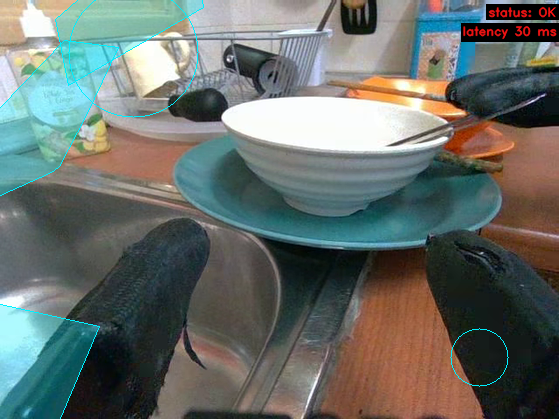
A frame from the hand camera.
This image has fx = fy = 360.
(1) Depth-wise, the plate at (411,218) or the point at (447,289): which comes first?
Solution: the point at (447,289)
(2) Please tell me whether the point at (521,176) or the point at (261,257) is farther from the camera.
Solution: the point at (521,176)
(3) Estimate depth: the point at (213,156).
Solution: 293 mm
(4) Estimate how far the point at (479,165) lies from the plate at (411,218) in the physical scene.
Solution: 70 mm
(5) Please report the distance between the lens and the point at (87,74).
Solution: 390 mm
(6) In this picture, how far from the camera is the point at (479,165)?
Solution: 262 mm
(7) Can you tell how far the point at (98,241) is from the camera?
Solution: 352 mm
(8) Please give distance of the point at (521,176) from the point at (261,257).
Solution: 268 mm
